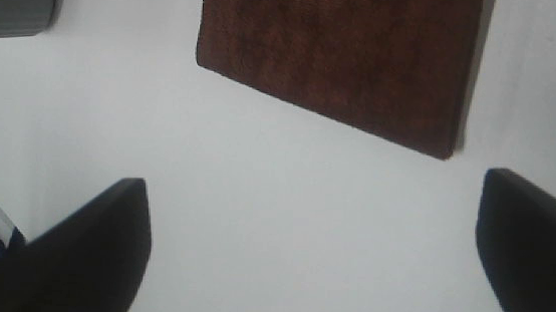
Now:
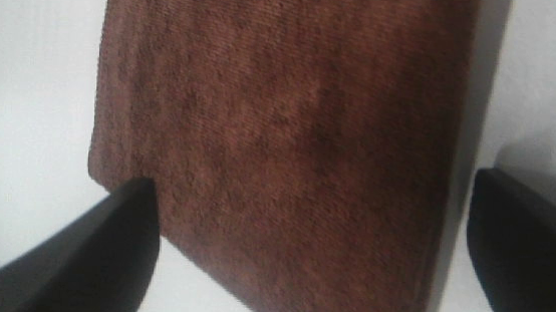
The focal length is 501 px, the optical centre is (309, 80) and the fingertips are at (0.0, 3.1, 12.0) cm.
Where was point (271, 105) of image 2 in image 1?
out of view
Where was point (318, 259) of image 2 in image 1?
[393, 68]
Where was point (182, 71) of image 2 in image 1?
out of view
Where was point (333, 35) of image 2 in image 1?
out of view
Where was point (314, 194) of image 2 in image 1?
[390, 28]
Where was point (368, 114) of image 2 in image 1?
out of view
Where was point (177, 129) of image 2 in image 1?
[277, 10]
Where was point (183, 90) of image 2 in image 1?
out of view
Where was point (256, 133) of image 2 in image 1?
out of view
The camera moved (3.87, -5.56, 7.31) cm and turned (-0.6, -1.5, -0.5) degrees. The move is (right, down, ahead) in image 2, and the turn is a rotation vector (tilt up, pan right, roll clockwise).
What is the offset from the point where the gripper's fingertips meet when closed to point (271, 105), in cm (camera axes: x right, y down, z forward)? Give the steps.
Match in image 1: out of view, so can't triangulate
Depth by eye ≈ 14.6 cm
Right of the camera = (x − centre x) × depth ÷ focal length = (271 − 309) × 14.6 ÷ 501 = -1.1 cm
Down from the camera = (y − centre y) × depth ÷ focal length = (105 − 80) × 14.6 ÷ 501 = 0.7 cm
Offset = (right, down, depth) − fingertips = (-1.1, 0.7, 14.6) − (0.0, 3.1, 12.0) = (-1.1, -2.4, 2.6) cm
Would closing now pinch that exact spot? no
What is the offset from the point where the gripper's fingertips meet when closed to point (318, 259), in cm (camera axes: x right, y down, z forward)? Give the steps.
Match in image 1: (393, 68)
Lens distortion: small
Without the rotation = (393, 68) rotated by (0.6, 1.5, 0.5) degrees = (407, 63)
Disparity in y = 63 − 259 = -196 px
Pixels from centre = 63 − 80 = -17 px
Depth = (focal length × move down − pixels from centre × move ahead) ÷ disparity = (501 × (-5.56) − (-17) × 7.31) ÷ (-196) = (-2785.56 − (-124.27)) ÷ (-196) = -2661.29 ÷ (-196) = 13.6 cm
Right of the camera = (x − centre x) × depth ÷ focal length = (318 − 309) × 13.6 ÷ 501 = 0.2 cm
Down from the camera = (y − centre y) × depth ÷ focal length = (259 − 80) × 13.6 ÷ 501 = 4.9 cm
Offset = (right, down, depth) − fingertips = (0.2, 4.9, 13.6) − (0.0, 3.1, 12.0) = (0.2, 1.8, 1.6) cm
Would closing now pinch that exact spot? no
